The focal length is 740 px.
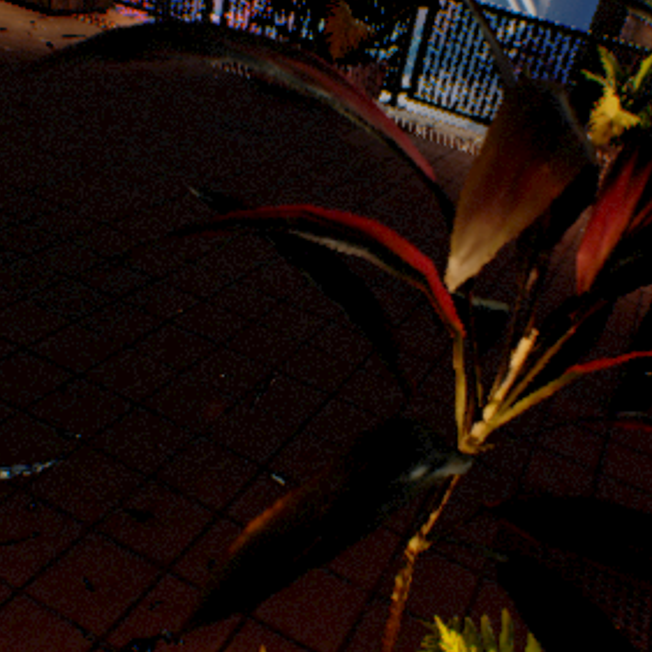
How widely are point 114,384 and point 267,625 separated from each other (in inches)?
49.2

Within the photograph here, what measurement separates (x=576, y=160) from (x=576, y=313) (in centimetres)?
23

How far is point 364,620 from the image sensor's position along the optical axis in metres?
2.25

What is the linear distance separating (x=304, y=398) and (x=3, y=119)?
11.7 ft

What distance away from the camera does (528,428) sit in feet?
10.9

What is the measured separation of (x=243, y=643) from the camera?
6.92 feet

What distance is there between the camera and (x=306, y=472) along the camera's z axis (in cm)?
278

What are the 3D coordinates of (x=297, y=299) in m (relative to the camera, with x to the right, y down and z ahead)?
(-0.14, -0.14, 3.94)

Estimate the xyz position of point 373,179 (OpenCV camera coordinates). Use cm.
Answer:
(39, -117, 593)

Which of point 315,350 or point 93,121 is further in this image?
point 93,121

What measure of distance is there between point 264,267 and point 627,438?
82.9 inches

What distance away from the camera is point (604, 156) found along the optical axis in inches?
250

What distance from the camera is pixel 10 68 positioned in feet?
21.2

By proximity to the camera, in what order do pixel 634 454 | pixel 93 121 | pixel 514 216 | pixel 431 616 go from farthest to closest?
pixel 93 121 → pixel 634 454 → pixel 431 616 → pixel 514 216

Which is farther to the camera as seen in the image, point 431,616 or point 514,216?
point 431,616

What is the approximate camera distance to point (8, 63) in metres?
6.58

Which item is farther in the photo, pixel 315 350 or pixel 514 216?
pixel 315 350

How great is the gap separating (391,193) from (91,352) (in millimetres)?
3186

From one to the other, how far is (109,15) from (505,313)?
31.6ft

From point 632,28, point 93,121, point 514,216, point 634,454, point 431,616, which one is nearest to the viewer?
point 514,216

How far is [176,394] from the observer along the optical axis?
3.04 meters

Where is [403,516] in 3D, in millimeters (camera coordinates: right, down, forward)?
(287, 695, 2674)

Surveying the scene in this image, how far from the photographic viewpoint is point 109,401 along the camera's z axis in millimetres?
2920
